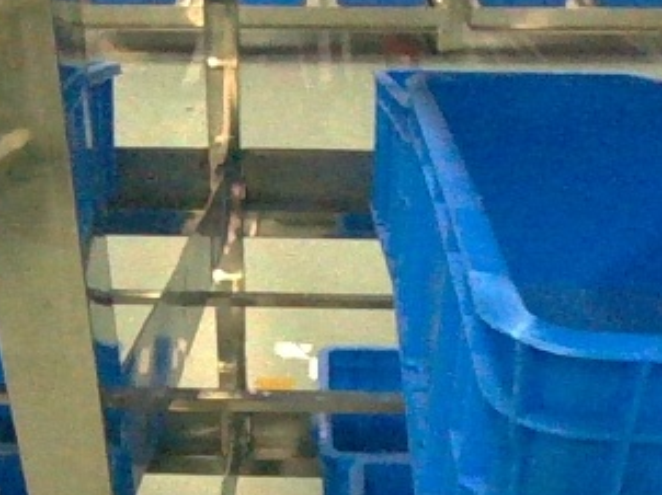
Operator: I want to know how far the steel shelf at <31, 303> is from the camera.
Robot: 327 millimetres.
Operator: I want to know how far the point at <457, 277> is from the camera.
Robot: 299 millimetres.
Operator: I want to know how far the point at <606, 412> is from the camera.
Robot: 247 millimetres.
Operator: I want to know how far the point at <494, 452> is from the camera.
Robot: 276 millimetres.
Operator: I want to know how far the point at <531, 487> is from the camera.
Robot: 264 millimetres.
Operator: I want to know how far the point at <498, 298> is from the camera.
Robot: 264 millimetres.
